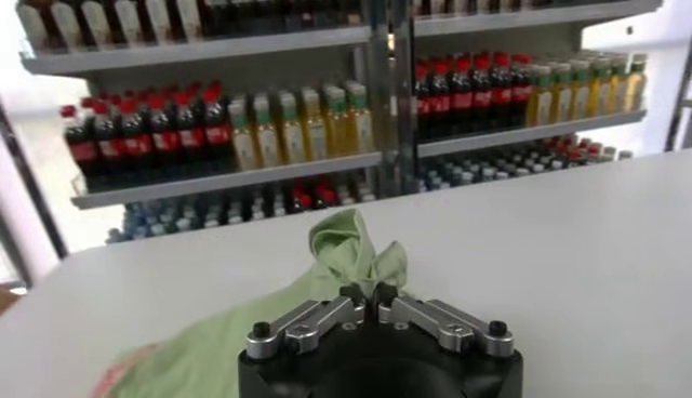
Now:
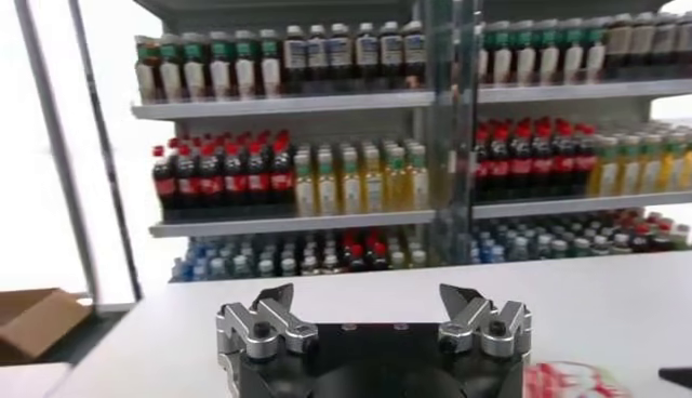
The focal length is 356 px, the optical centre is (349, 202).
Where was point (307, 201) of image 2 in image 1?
[248, 154]
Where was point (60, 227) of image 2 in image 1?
out of view
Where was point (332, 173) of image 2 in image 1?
[271, 122]
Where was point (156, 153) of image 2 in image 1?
[65, 113]
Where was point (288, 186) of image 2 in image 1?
[225, 139]
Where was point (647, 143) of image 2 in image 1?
[577, 70]
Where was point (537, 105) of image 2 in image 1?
[476, 36]
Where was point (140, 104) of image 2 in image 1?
[32, 56]
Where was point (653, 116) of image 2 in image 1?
[583, 45]
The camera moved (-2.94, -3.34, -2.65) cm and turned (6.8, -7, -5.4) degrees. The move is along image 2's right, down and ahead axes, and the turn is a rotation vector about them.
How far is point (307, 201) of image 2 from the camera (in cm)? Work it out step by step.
In image 1: (248, 154)
Lens distortion: small
Corrected for the turn = (248, 154) rotated by (-6.8, 7, 5.4) degrees = (297, 190)
Shift in y = 190 - 201 = -11 px
Pixels from centre = 190 - 202 = -12 px
Depth = (focal length * move down - pixels from centre * move ahead) / shift = (356 * (-3.34) - (-12) * (-2.65)) / (-11) = (-1189.04 - 31.8) / (-11) = -1220.84 / (-11) = 111.0 cm
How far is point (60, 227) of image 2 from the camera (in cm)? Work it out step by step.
In image 1: out of view, so can't triangulate
Depth: about 176.3 cm
